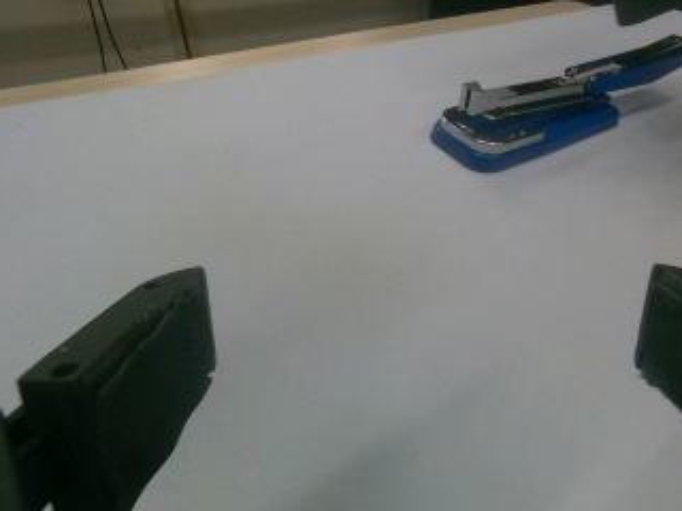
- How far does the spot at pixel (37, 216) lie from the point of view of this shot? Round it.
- 24 cm.
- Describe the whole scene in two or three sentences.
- A blue and silver stapler lies opened out near the top right of a white surface with a light wood-coloured edge. Dark gripper fingers show at the left and right of the view, and another dark shape pokes in at the top right corner. Beyond the edge is a beige background with thin dark cables hanging at the left.
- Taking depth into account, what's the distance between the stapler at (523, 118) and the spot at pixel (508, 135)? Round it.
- 2 cm.
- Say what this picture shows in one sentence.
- An opened blue stapler sits on a white tabletop, seen between the dark fingers of a gripper.
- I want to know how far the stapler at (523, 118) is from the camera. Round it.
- 28 cm.
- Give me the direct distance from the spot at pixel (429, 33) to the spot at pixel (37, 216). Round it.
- 44 cm.
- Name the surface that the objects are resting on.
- A white tabletop
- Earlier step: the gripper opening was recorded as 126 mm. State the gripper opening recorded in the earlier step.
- 126 mm
